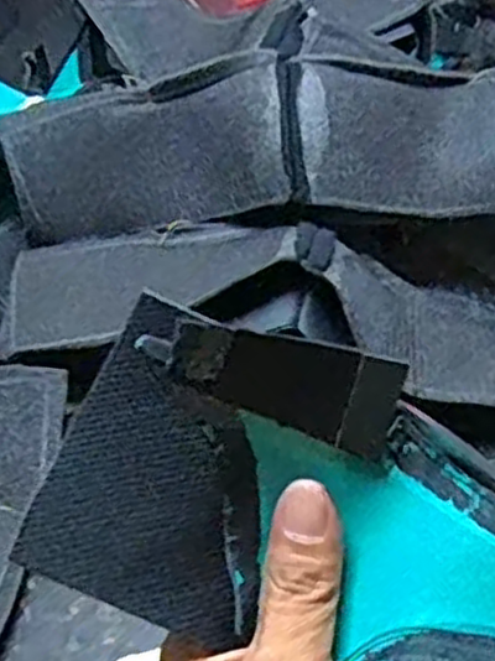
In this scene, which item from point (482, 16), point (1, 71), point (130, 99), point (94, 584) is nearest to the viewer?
point (94, 584)

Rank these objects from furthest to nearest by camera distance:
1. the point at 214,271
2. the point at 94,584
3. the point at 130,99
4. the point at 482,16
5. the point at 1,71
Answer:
the point at 482,16 → the point at 1,71 → the point at 130,99 → the point at 214,271 → the point at 94,584

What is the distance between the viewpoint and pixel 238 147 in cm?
48.0

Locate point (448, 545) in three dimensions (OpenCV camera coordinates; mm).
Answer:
(55, 59, 234)

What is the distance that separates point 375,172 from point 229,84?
0.10 metres

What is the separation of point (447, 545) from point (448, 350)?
0.23 metres

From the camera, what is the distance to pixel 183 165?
19.83 inches

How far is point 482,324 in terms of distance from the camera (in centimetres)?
47.6

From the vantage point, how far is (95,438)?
23.7 centimetres

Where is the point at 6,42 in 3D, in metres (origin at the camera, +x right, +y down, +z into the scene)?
(-0.180, -0.216, 0.679)

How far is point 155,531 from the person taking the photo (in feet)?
0.77

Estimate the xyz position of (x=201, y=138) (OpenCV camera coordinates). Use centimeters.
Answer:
(-2.5, -10.7, 49.6)

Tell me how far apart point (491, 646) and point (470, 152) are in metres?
0.32

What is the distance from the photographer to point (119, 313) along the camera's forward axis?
1.533 feet

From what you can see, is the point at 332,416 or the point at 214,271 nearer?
the point at 332,416

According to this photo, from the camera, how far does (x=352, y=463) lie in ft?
0.80

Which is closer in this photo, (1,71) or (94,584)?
(94,584)

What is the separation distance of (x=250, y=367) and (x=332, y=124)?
272mm

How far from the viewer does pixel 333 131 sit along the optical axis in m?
0.47

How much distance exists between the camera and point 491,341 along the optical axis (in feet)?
1.50

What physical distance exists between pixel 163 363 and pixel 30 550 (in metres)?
0.06

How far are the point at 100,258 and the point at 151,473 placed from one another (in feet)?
0.92

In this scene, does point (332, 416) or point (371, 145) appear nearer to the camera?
point (332, 416)
